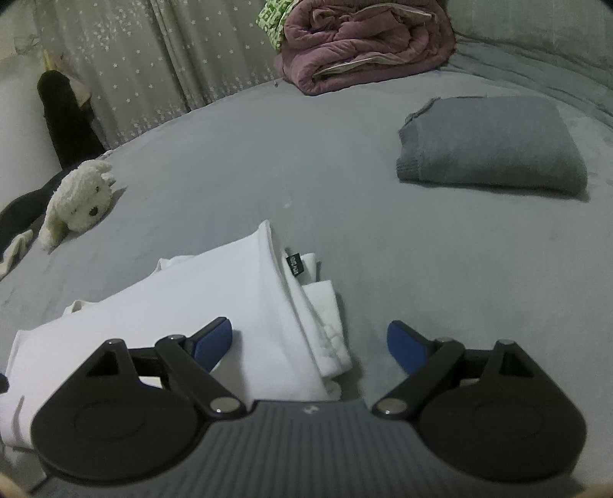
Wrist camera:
Along the camera's viewing axis, point (x=503, y=164) is 20.1 cm out.
Depth-wise, point (x=204, y=60) exceeds point (x=165, y=276) by 143.2 cm.
The distance from the camera to point (x=431, y=133) comes out to 24.7 cm.
distance from point (x=431, y=133) to point (x=425, y=313) is roughly 18.8 cm
Point (x=271, y=70) appears at a camera distance of 182.5 cm.
